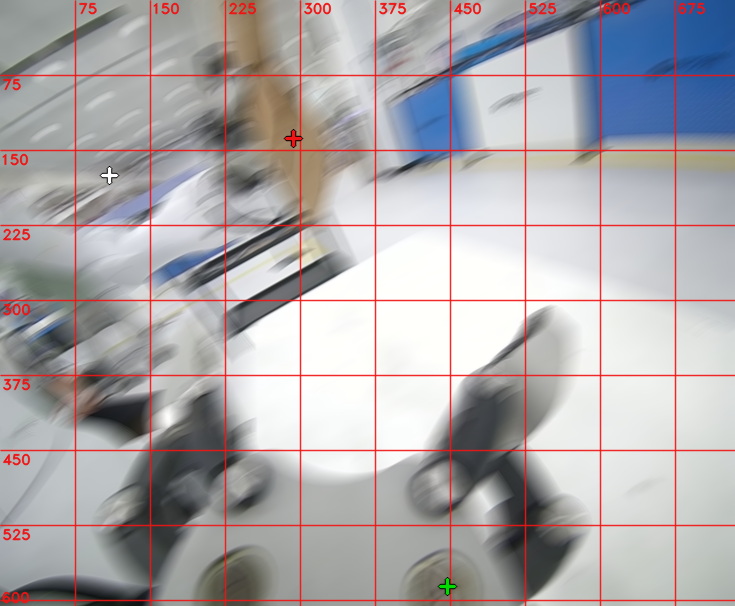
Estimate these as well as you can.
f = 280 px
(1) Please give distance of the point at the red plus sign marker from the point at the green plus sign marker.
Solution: 21 centimeters
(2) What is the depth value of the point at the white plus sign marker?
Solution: 525 centimeters
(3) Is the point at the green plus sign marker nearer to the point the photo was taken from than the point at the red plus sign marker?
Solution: yep
